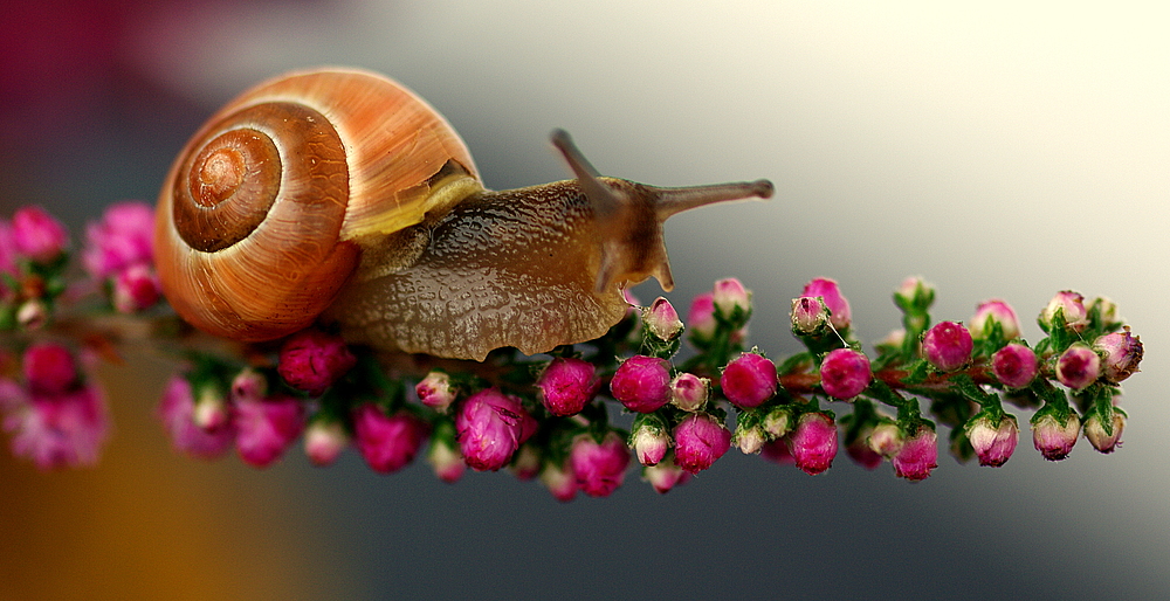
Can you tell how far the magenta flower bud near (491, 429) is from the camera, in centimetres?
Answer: 6.1 cm
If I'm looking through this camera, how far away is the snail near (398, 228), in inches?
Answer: 2.5 in
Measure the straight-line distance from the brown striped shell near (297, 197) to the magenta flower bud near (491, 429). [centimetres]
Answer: 1.7 cm
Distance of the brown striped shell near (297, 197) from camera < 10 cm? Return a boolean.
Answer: true
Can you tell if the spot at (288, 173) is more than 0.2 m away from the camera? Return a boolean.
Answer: false
